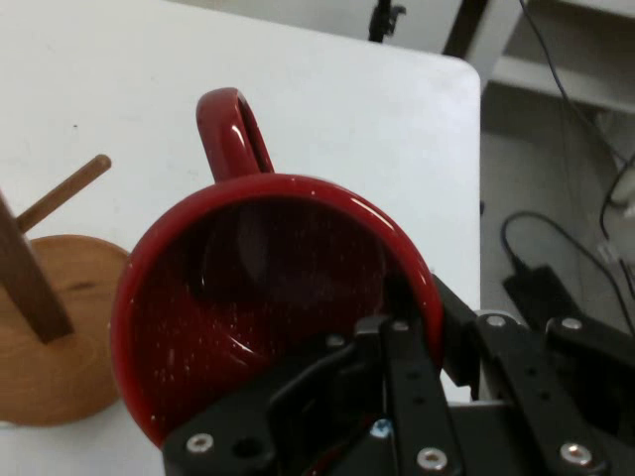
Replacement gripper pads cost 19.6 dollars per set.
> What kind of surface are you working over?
A white tabletop
> Is the surface at (66,371) less than 0.6 m from the camera?
yes
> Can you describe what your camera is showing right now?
A dark red mug is held up close to the camera by a black gripper, above a white table. To the left is a wooden stand with a round base and a peg sticking out. Past the table's edge, there are black cables and a dark adapter-like box on a grey floor.
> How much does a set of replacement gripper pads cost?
A set of replacement gripper pads costs 19.6 dollars.
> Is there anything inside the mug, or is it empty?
The mug looks empty, apart from the gripper finger reaching into it.
> When you look at this picture and think about how far things are from the camera, which would you say is nearer, the surface at (599,18) or the red mug at (269,298)?
the red mug at (269,298)
